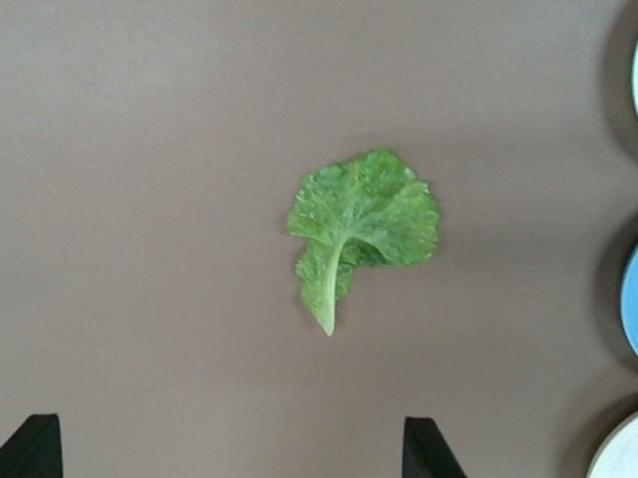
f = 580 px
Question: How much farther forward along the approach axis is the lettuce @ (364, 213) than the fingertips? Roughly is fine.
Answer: 36 cm

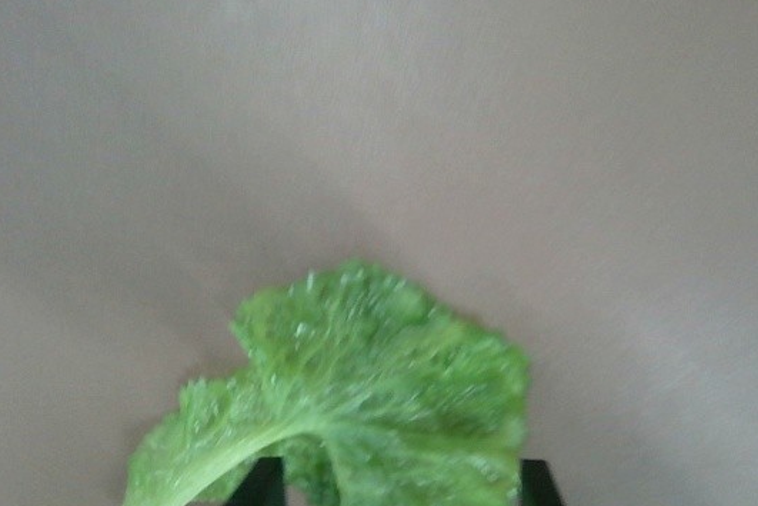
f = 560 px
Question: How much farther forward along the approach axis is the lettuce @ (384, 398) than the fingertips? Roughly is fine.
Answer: 5 cm

